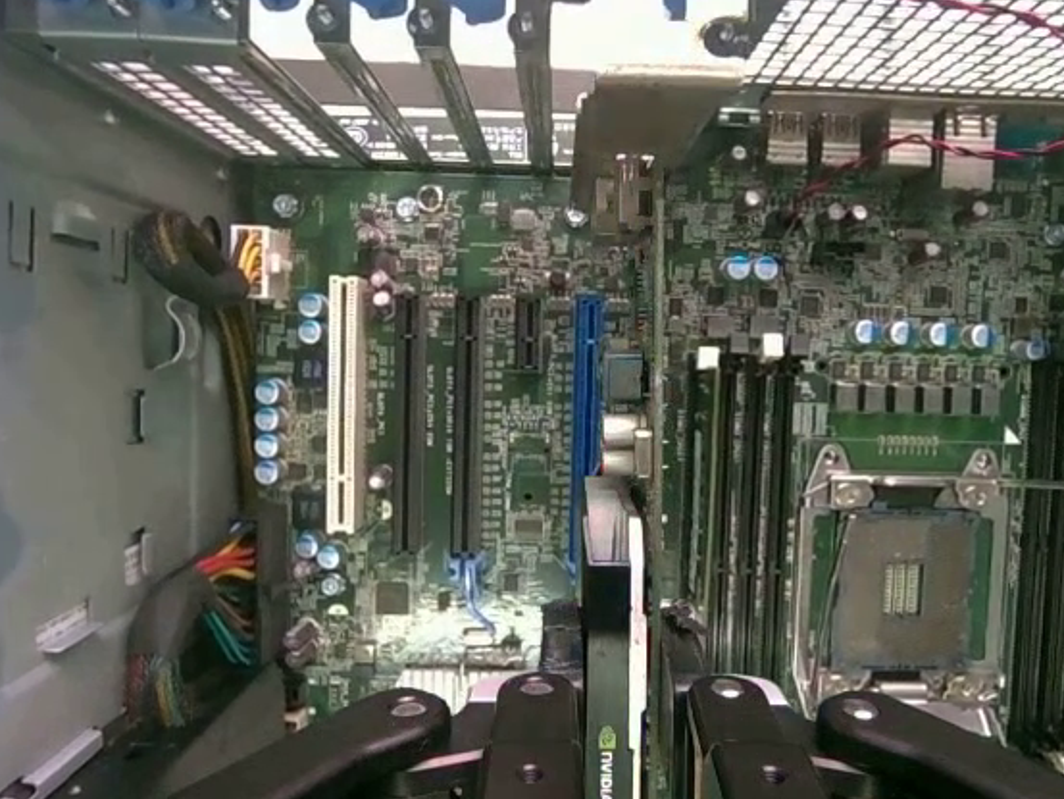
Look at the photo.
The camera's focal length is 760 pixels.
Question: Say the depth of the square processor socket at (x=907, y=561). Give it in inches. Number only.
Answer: 10.7

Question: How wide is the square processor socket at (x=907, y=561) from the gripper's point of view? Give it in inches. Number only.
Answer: 1.9

